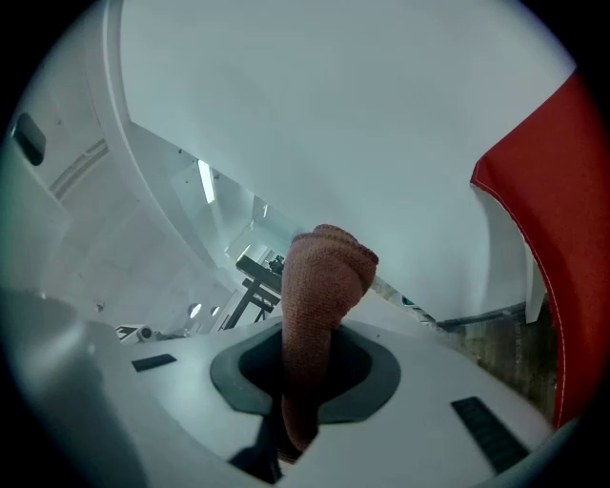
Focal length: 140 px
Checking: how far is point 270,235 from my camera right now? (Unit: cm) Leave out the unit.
440.4
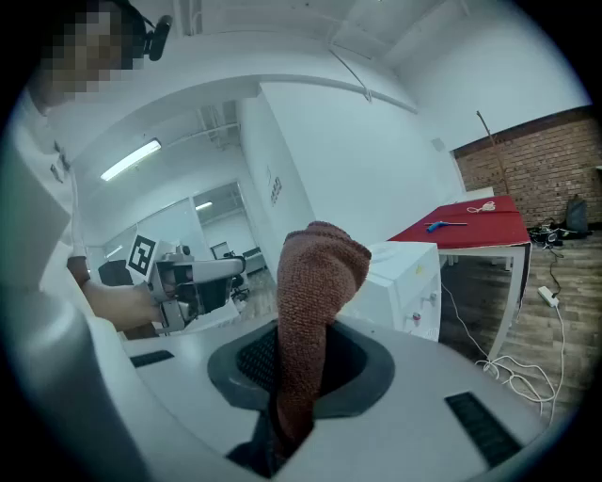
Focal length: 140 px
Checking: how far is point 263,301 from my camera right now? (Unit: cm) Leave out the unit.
252.3
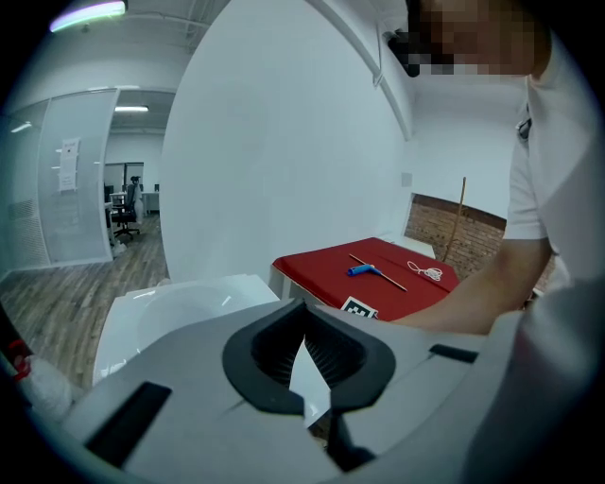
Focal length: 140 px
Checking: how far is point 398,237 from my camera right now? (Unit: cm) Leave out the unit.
163.1
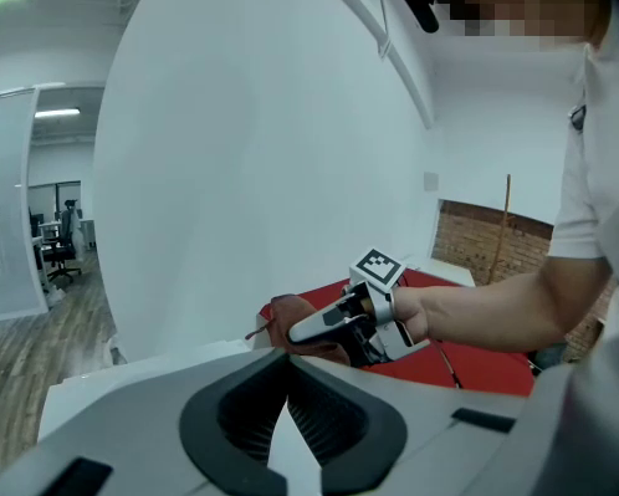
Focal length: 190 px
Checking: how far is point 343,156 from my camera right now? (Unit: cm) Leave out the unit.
69.5
